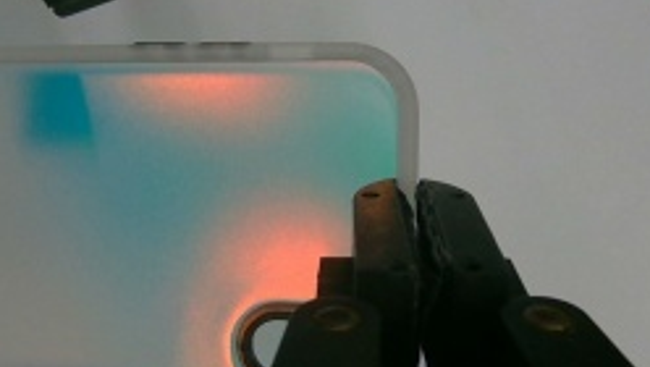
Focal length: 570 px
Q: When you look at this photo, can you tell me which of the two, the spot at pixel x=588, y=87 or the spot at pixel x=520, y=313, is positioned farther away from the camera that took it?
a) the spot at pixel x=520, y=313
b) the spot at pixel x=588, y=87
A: b
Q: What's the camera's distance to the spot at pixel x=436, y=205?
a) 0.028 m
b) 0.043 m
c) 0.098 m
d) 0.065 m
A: c
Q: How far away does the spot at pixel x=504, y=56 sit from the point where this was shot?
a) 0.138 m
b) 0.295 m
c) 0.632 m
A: b
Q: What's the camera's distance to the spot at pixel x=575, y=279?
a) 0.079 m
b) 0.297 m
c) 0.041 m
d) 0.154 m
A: b
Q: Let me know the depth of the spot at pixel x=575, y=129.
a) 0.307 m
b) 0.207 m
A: a
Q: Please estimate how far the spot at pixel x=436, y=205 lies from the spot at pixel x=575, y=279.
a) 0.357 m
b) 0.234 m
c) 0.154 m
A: b
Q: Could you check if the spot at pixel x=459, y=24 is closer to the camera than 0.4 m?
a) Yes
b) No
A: a
